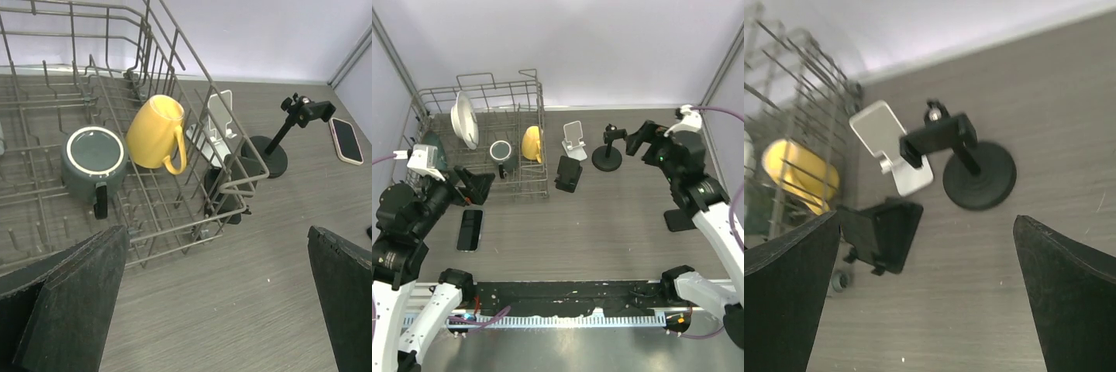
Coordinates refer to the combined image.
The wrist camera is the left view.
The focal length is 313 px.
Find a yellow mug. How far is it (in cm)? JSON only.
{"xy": [156, 130], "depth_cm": 46.8}
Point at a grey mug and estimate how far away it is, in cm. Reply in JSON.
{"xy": [93, 155], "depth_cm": 40.8}
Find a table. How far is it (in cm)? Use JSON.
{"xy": [216, 262], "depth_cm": 52.9}
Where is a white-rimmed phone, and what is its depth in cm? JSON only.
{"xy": [346, 140], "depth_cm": 85.3}
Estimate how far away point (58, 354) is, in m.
0.085
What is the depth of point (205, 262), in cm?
52.2
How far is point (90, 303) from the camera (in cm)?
10.6
